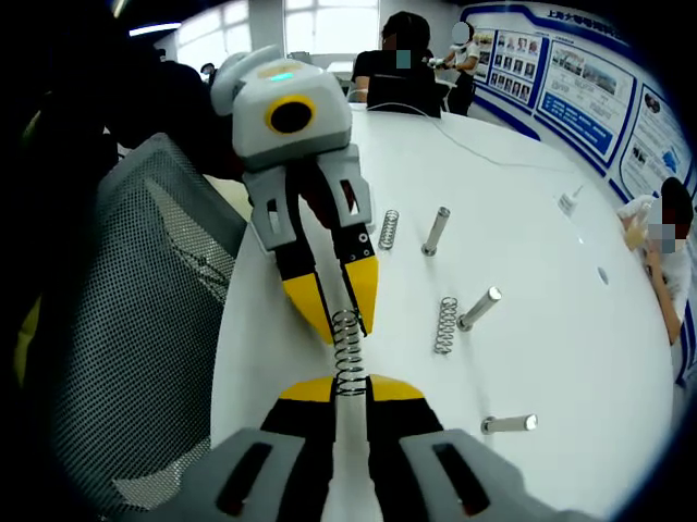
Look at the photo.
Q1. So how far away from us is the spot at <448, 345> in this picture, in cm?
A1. Its depth is about 18.1 centimeters.

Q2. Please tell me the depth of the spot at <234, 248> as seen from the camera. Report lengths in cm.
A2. Approximately 26.1 centimeters.

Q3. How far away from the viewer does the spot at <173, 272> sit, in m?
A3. About 0.176 meters from the camera.

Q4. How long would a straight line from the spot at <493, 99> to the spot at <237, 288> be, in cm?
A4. approx 392.1 centimeters

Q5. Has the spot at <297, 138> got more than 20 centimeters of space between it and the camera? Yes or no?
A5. no

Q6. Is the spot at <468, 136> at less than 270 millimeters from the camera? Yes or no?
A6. no

